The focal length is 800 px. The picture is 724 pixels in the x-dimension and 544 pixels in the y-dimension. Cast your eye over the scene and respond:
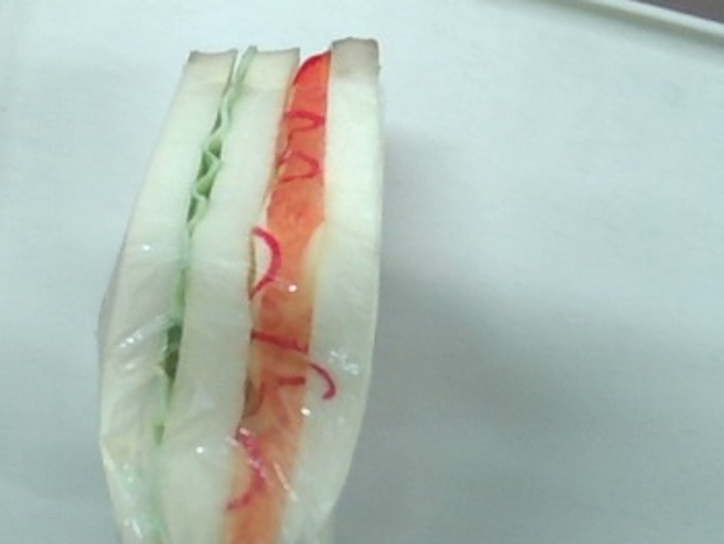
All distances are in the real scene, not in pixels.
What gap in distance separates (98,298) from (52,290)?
1.7 cm

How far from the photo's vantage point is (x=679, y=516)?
294 mm

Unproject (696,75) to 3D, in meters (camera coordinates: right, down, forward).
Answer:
(0.105, -0.062, 0.267)

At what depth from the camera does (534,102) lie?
0.879 ft

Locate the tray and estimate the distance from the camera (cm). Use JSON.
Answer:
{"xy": [646, 315], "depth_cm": 28.1}

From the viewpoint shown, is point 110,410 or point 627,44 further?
point 627,44

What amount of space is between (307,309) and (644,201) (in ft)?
0.542

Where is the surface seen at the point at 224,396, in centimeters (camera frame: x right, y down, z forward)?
(-2.4, 2.2, 13.9)

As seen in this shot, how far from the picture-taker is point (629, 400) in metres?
0.286

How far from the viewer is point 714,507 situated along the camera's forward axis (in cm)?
29.4

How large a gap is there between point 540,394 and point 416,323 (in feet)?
0.165

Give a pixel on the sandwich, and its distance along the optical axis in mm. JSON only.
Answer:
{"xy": [245, 338], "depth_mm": 144}

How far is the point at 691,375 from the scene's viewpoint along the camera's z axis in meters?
0.285

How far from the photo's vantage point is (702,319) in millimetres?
282

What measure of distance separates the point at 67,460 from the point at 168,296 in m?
0.173

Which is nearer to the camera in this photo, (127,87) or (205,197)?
(205,197)

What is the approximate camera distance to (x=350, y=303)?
0.149 metres

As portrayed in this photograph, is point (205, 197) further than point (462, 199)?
No

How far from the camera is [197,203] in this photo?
0.159m
